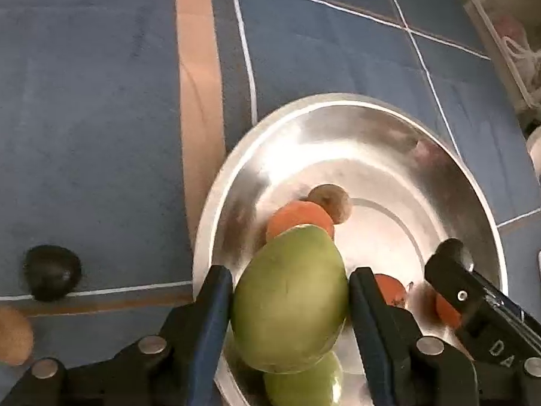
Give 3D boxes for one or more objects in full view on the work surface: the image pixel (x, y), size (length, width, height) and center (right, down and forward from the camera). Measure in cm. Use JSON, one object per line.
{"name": "black round fruit", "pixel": [50, 272], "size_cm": [2.6, 2.4, 2.0], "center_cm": [-9.8, 3.2, 14.3]}

